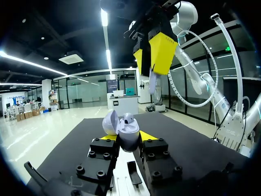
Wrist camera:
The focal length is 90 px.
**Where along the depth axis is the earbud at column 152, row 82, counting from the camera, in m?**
0.087m.

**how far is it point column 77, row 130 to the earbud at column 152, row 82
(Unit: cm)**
54.8cm.

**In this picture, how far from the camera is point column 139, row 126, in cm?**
48.7cm.

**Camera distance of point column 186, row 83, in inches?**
96.8in.

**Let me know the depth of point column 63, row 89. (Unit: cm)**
423.7cm.

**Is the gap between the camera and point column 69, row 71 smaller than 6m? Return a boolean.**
True

